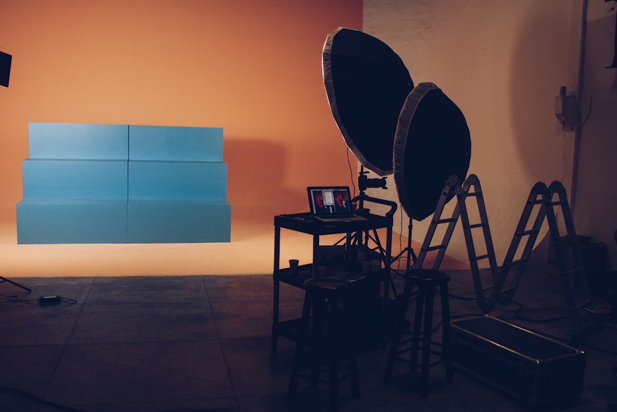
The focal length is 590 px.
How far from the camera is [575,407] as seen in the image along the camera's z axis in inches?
93.9

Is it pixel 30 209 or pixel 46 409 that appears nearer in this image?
pixel 46 409

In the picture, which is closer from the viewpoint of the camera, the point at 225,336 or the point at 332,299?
the point at 332,299

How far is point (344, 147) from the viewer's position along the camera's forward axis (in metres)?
7.99

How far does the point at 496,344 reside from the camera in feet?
8.22

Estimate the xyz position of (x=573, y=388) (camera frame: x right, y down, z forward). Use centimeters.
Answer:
(110, 76, 243)

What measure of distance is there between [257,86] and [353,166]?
5.52 feet

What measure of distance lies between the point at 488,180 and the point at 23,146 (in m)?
5.43

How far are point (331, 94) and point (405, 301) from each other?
1.09 metres

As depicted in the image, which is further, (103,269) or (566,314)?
(103,269)

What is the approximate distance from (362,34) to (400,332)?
5.36ft

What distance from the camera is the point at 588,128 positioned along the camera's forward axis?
4.64 meters

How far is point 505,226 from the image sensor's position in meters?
5.27

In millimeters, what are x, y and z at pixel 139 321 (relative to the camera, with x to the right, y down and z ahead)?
(-948, 646, 3275)

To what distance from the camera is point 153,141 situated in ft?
20.2

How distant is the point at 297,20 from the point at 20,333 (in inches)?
227

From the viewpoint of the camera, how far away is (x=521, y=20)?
507 cm

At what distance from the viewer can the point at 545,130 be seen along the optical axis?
4.95 metres

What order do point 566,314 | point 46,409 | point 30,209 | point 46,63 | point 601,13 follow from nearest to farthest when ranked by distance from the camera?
point 46,409
point 566,314
point 601,13
point 30,209
point 46,63

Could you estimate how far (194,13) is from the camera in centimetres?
738

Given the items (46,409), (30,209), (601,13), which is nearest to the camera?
(46,409)

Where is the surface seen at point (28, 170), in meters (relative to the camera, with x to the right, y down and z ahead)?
(-2.81, -0.36, 5.88)

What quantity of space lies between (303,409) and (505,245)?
355cm
